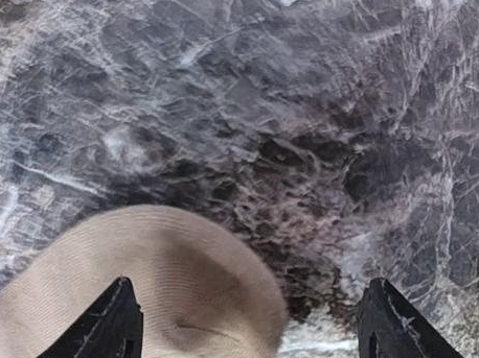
fingertips → the tan sock located at column 209, row 299 (cm): 3.5
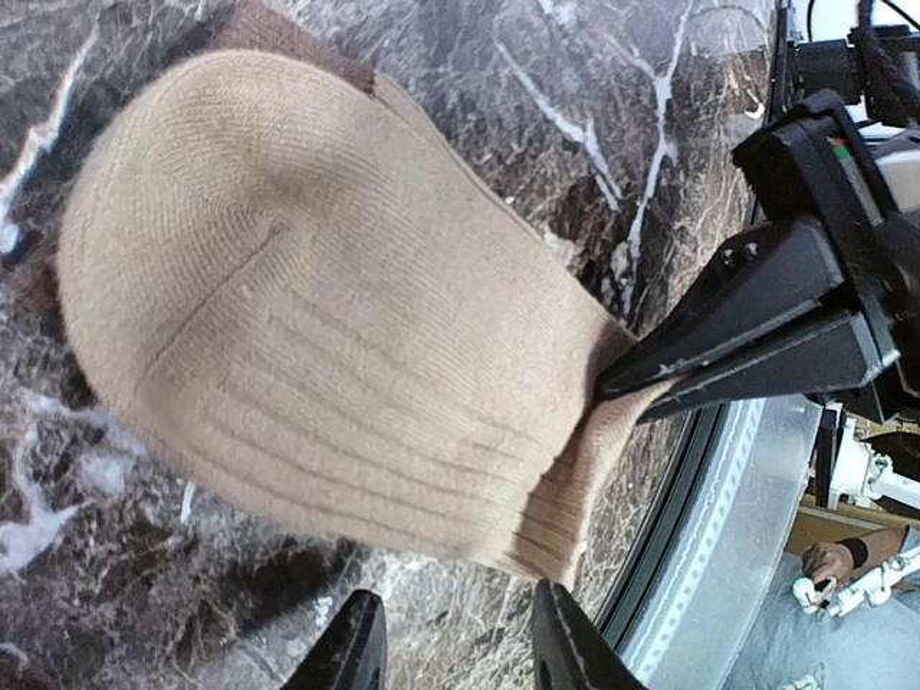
fingertips → the tan sock located at column 308, row 308 (cm): 6.5
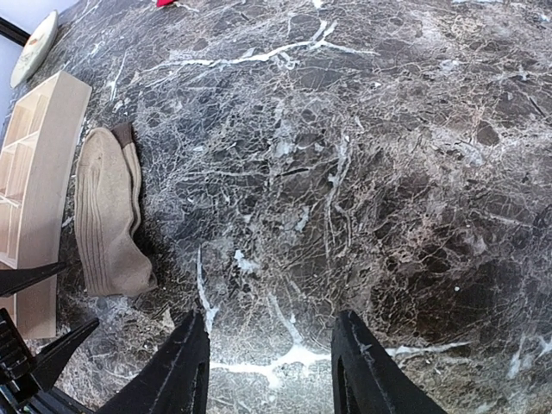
fingertips → the tan sock located at column 117, row 269 (cm): 17.8
